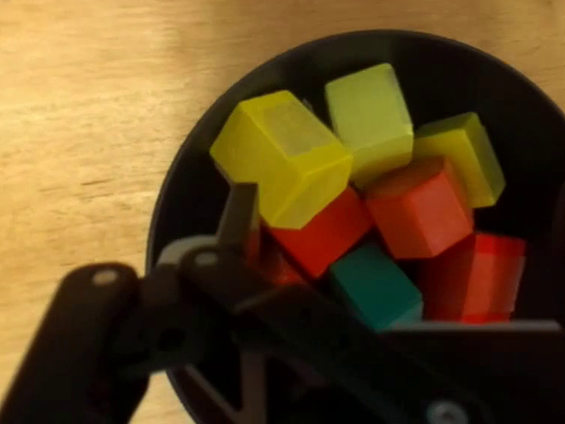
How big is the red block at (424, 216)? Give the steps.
Real size ~ 3.5 cm
Edges: (399, 168), (442, 251)
Apparent size = sqrt((442 - 399)**2 + (251 - 168)**2) = 93 px
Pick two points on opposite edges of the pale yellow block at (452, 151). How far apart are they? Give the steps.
Real size ~ 3.8 cm
Edges: (440, 120), (476, 207)
Apparent size = sqrt((476 - 440)**2 + (207 - 120)**2) = 94 px
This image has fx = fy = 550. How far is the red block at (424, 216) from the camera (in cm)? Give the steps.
Distance from the camera = focal length * real size / apparent size = 550 * 3.5 / 93 = 20.7 cm
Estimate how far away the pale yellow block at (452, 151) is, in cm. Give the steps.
Distance from the camera = focal length * real size / apparent size = 550 * 3.8 / 94 = 22.2 cm
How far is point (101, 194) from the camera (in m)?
0.249
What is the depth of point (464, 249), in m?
0.223
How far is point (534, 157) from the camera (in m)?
0.217
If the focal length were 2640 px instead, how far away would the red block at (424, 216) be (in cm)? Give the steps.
Distance from the camera = focal length * real size / apparent size = 2640 * 3.5 / 93 = 99.4 cm
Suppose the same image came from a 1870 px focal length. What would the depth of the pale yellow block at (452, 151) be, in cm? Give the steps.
Distance from the camera = focal length * real size / apparent size = 1870 * 3.8 / 94 = 75.6 cm
